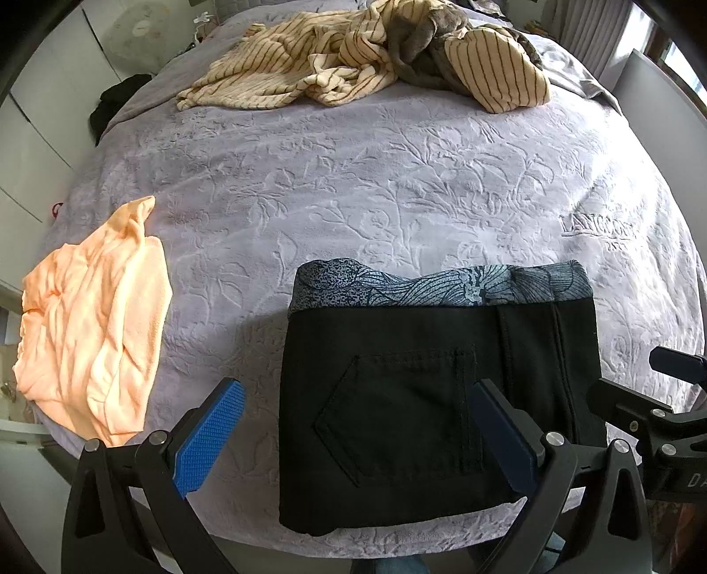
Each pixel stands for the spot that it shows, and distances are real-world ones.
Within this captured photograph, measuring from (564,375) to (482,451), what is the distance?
0.295ft

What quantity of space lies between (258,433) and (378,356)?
133mm

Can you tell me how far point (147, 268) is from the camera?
10.45 inches

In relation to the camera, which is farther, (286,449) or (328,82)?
(328,82)

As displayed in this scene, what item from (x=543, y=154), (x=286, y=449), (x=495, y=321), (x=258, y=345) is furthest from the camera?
(x=543, y=154)

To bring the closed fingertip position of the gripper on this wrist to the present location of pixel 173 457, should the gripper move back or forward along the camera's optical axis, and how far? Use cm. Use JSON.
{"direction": "back", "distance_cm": 7.3}

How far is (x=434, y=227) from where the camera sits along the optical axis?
0.922ft

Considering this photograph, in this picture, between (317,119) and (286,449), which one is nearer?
(286,449)

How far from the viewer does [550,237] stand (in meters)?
0.275

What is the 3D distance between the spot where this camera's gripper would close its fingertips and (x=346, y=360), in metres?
0.048

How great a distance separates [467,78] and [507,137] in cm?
12.5

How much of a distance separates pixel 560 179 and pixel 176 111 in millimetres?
795

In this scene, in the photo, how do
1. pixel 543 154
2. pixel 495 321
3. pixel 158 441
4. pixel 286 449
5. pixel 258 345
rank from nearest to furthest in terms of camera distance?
pixel 158 441 → pixel 286 449 → pixel 495 321 → pixel 258 345 → pixel 543 154

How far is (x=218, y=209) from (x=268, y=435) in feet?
0.884

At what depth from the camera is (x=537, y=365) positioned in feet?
0.569

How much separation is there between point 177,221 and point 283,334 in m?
0.231

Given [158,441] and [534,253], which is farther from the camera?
[534,253]

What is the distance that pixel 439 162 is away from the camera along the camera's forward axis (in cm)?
30.1

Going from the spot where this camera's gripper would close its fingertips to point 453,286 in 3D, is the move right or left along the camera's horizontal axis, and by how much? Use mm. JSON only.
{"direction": "right", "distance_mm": 71}

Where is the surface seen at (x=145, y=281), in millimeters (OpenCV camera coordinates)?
(-254, -23, 256)

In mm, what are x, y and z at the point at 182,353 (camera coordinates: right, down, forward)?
(-182, 55, 240)

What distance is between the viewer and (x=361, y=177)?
30.1cm

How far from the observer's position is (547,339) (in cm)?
17.7

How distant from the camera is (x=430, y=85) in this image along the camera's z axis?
1.242 feet

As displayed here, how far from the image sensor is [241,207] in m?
0.298

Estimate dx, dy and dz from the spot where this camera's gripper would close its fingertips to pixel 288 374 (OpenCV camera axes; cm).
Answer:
(-4.5, 1.5, 4.5)

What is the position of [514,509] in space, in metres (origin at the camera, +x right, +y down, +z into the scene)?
(0.152, 0.200, 0.170)
